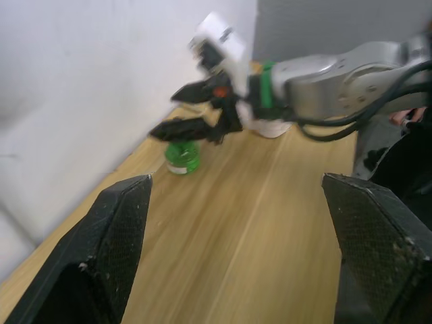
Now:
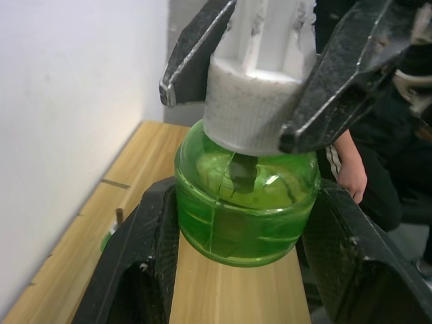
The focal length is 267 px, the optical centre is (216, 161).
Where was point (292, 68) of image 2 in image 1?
out of view
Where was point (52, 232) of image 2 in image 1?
[136, 138]
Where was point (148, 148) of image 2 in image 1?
hidden
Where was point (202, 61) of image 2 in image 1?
moved
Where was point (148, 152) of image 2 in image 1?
hidden
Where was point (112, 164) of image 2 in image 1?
hidden
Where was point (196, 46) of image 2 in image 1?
moved
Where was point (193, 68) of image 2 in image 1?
moved
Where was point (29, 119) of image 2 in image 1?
[115, 38]
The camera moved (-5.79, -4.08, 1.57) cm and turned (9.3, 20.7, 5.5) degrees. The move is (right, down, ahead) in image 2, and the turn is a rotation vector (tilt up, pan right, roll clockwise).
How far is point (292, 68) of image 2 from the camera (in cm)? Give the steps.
Same point in image 1: out of view, so can't triangulate
Depth by eye ≈ 5.4 cm
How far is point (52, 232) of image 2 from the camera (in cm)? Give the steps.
Same point in image 1: (136, 138)
Lens distortion: small
With the camera's turn undone = (136, 138) rotated by (-9.3, -20.7, -5.5) degrees = (12, 196)
Parallax in x = 12 - 52 = -40 px
Pixels from centre = 12 - 216 = -204 px
Depth = (focal length · move right - pixels from centre · move ahead) / parallax = (267 · (-5.79) - (-204) · 1.57) / (-40) = (-1545.93 - (-320.28)) / (-40) = -1225.65 / (-40) = 30.6 cm
